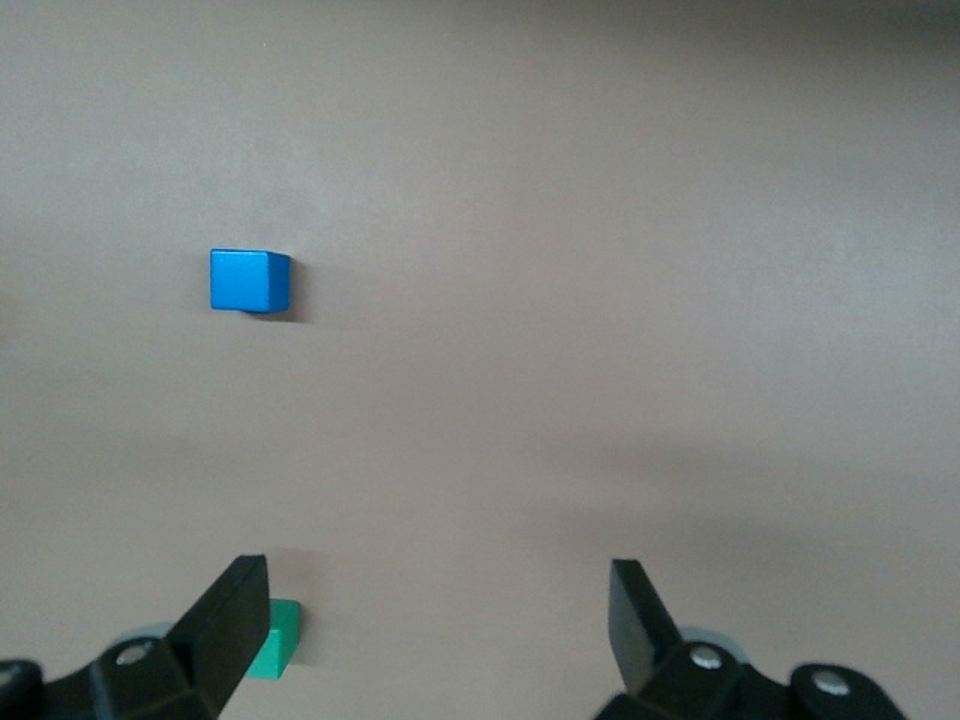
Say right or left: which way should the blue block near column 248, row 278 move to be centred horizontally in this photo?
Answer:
right
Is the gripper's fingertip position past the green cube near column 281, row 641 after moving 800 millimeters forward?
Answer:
yes
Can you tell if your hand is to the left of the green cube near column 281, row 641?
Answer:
no
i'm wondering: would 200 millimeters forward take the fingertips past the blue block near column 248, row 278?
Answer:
no
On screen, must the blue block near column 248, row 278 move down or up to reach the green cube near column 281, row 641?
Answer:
down
